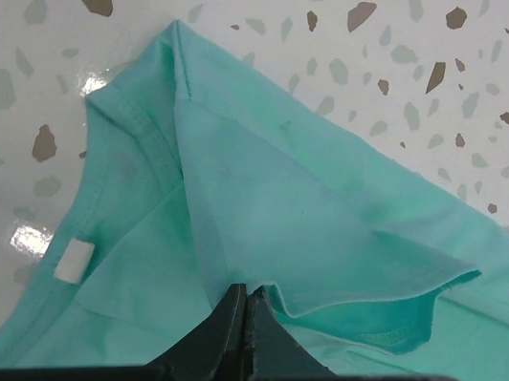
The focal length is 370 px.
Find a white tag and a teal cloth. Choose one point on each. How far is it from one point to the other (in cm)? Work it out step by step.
White tag: at (74, 263), depth ≈ 21.0 cm
Teal cloth: at (218, 185), depth ≈ 21.9 cm
Offset in the image plane ≈ 9.3 cm
Depth offset = 21.9 − 21.0 = 0.9 cm
Straight-line distance = √(offset in the image plane² + depth offset²) = √(9.3² + 0.9²) = 9.3 cm
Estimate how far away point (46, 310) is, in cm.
22.0
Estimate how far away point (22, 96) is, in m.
0.20
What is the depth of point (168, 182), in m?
0.23
